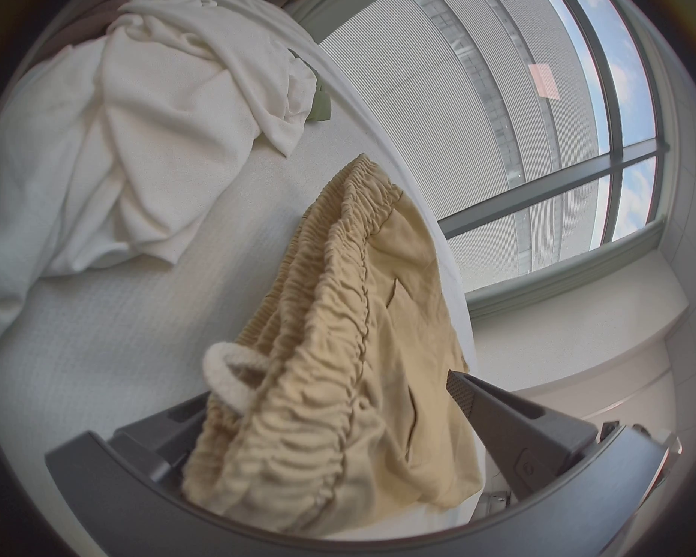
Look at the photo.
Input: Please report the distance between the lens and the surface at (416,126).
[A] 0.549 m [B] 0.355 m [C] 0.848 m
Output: [C] 0.848 m
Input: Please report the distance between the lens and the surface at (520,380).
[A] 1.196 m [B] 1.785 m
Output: [A] 1.196 m
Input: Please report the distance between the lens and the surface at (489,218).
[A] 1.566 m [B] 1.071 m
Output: [B] 1.071 m
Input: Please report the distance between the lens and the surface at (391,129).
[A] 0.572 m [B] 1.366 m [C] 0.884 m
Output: [C] 0.884 m
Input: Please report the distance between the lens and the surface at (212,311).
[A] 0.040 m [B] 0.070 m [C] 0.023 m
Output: [B] 0.070 m
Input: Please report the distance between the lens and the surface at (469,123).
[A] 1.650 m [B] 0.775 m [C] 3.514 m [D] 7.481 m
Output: [B] 0.775 m
